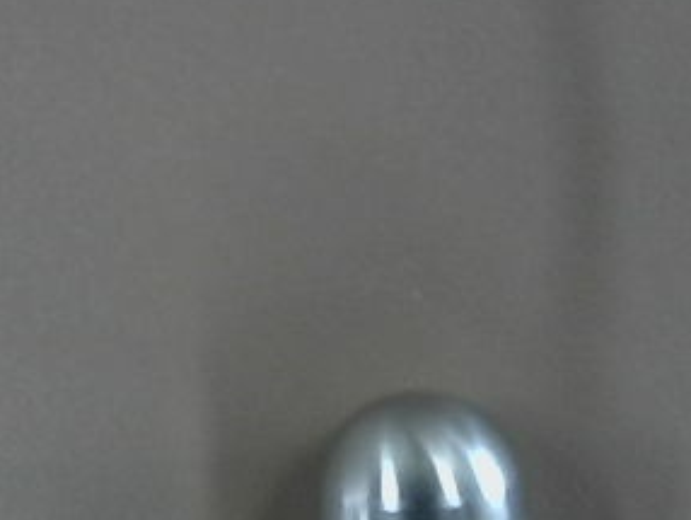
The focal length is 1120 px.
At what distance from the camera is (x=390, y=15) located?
0.13m

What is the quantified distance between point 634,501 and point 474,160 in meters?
0.05

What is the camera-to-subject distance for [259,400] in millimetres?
144

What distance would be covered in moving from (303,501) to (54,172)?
5.3 cm

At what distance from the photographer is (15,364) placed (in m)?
0.14

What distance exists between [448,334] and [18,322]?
0.05 m

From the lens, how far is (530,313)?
14.1cm

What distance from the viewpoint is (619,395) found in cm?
14.4

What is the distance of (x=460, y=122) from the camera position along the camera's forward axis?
13.6 centimetres

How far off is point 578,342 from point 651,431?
15mm

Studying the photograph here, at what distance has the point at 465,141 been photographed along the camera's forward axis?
13.7cm

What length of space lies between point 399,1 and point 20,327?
0.06m

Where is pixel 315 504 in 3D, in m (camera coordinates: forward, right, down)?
(0.147, -0.004, 0.032)

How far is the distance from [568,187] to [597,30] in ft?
0.06

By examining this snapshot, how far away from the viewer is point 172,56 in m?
0.13

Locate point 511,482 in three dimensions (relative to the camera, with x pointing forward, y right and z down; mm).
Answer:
(141, 20, 28)

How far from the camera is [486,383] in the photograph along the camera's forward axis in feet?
0.47

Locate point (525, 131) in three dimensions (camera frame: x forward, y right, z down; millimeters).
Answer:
(136, 22, -15)
